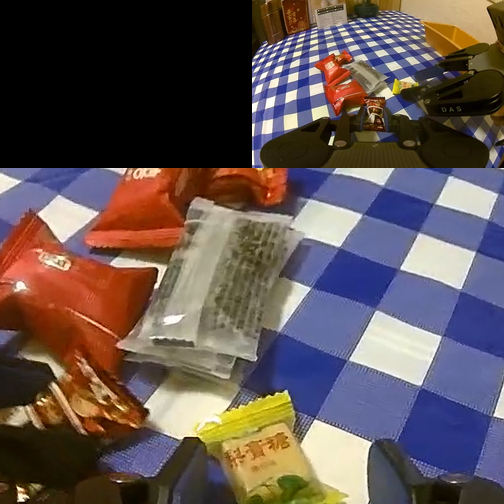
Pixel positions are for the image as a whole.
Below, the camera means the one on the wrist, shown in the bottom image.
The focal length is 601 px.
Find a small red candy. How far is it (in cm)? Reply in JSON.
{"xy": [250, 172], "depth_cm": 27.4}
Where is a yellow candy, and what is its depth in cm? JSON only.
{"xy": [269, 471], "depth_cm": 16.8}
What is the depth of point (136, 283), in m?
0.216
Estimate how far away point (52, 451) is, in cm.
15.9
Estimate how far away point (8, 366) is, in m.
0.171
